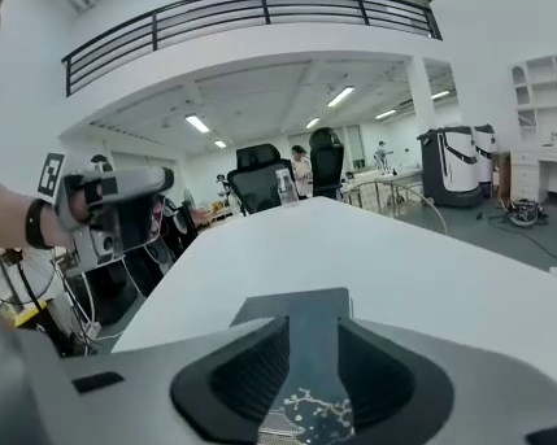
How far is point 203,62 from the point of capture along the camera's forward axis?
1.949 m

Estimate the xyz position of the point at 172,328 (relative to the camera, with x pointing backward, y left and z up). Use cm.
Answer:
(-26.0, 16.2, -15.5)

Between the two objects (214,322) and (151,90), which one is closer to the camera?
(214,322)

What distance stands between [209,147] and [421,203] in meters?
5.367

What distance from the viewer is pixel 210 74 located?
2168 millimetres

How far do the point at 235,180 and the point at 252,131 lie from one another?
13.860ft

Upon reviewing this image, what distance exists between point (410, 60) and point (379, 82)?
1456 mm

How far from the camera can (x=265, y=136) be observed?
5.264 meters

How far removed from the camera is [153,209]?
0.231 meters

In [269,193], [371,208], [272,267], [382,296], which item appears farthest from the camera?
[371,208]

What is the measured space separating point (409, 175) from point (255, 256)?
2984 mm

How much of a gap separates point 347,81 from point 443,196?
3.202 m

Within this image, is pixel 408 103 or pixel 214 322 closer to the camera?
pixel 214 322

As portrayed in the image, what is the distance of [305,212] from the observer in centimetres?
72.3

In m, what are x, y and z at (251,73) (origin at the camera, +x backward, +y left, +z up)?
(-2.749, 0.518, 2.402)

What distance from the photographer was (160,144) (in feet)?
16.397

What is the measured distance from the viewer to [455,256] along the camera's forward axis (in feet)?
0.666

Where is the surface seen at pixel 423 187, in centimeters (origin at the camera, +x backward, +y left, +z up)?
(-230.7, -206.7, 51.4)

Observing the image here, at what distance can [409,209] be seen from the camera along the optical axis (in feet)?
8.489

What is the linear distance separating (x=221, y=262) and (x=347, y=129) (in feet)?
18.253

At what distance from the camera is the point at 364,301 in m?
0.202

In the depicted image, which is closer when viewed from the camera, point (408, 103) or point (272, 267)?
point (272, 267)

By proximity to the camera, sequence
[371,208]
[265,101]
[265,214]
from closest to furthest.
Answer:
[265,214] → [371,208] → [265,101]
